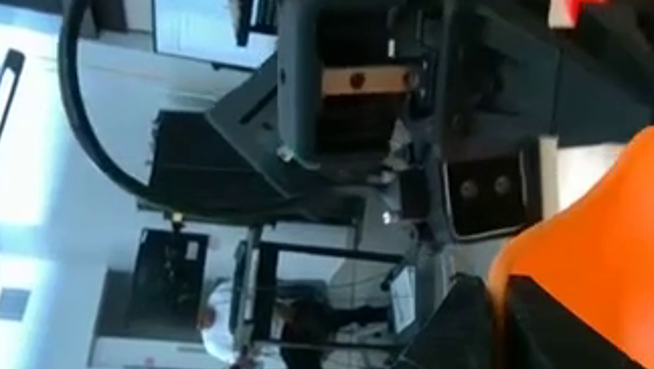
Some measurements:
Input: From the camera, how far is pixel (112, 96)?
a: 253.7 centimetres
b: 456.1 centimetres
Output: b: 456.1 centimetres
Input: From the camera, how far is pixel (450, 11)?
a: 49.1 centimetres
b: 21.8 centimetres
c: 32.7 centimetres
d: 73.6 centimetres
Output: b: 21.8 centimetres
Input: From the camera, how far is pixel (381, 130)?
a: 40.6 centimetres
b: 25.1 centimetres
Output: b: 25.1 centimetres
Input: From the camera, how far is pixel (29, 69)?
a: 275.7 centimetres
b: 829.3 centimetres
c: 478.2 centimetres
d: 159.0 centimetres
Output: c: 478.2 centimetres
Input: From the camera, how far is pixel (640, 157)?
a: 7.2 centimetres
b: 13.9 centimetres
c: 26.6 centimetres
Output: b: 13.9 centimetres
Input: From the camera, how far is pixel (399, 78)?
a: 108.2 centimetres
b: 232.4 centimetres
c: 23.4 centimetres
d: 50.3 centimetres
Output: c: 23.4 centimetres
